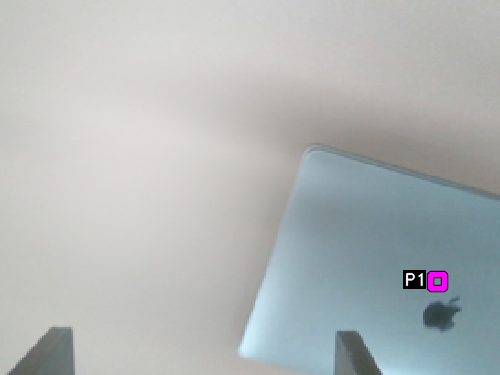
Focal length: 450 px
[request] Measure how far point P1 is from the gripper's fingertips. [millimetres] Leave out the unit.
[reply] 278
